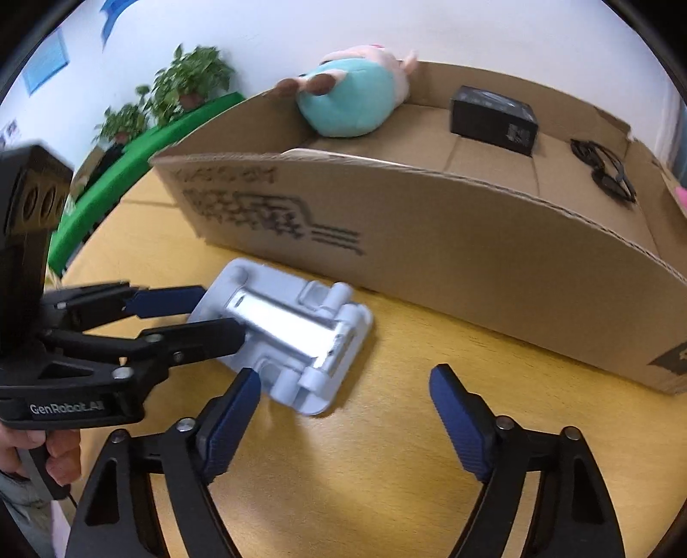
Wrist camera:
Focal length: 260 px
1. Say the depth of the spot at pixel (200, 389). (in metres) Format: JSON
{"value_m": 0.133}
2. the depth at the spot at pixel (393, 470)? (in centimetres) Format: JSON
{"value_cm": 9.9}
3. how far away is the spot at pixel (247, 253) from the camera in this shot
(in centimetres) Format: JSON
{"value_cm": 18.0}
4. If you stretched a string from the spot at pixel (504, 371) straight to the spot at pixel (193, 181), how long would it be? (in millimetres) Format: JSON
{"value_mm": 199}
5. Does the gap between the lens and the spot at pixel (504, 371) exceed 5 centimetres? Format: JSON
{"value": true}
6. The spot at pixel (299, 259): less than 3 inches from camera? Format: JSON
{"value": false}
